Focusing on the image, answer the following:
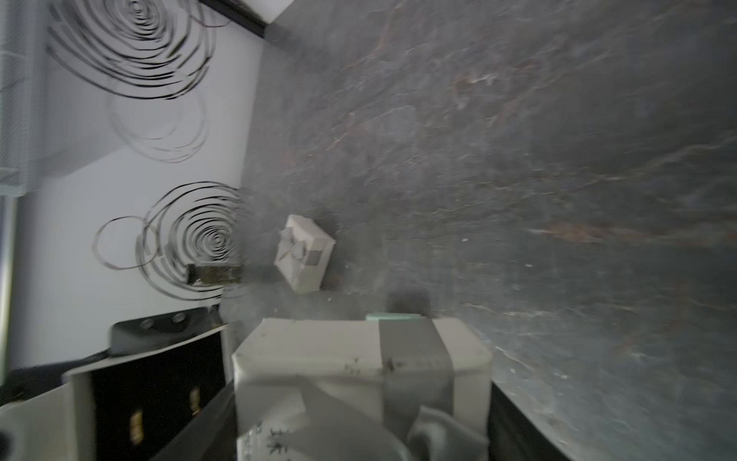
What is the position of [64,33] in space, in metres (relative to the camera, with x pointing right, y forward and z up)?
(-0.575, 0.496, 0.353)

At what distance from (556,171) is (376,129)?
18.5 centimetres

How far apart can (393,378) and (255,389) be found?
1.45 inches

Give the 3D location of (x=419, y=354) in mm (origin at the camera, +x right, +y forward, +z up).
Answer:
(15, 68, -31)

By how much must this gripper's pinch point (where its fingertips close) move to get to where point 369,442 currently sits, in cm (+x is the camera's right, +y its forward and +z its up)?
(0.1, -2.8, -0.1)

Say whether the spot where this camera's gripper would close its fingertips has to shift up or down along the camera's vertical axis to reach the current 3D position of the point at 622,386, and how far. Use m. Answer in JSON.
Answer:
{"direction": "down", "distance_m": 0.025}

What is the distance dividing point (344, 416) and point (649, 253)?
168 mm

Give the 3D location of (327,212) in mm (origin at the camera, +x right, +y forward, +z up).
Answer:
(-47, 357, 22)

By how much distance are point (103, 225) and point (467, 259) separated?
76.5 cm

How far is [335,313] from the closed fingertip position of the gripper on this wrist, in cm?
23.3

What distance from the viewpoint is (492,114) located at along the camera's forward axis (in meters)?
0.20

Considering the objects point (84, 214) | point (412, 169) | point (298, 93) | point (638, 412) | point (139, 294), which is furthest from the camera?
point (139, 294)

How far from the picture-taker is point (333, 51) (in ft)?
1.26

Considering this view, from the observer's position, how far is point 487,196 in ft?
0.64

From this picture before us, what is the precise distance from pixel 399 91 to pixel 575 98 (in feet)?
0.53

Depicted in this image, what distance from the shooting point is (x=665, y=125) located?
13.2cm

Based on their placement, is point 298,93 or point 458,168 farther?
point 298,93

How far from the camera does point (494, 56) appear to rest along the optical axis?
20.1 centimetres

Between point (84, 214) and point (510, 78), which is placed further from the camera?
point (84, 214)

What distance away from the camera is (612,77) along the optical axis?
148 millimetres

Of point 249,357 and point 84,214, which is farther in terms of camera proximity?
point 84,214

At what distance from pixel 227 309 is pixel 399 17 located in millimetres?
671

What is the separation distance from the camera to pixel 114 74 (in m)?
0.55

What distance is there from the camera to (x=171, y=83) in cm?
60.7

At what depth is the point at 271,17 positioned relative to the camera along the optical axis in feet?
2.15

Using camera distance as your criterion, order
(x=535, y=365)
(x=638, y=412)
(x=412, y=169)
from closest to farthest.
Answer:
(x=638, y=412)
(x=535, y=365)
(x=412, y=169)

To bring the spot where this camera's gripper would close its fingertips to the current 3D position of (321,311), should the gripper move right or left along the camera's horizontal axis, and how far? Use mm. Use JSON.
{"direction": "left", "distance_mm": 55}
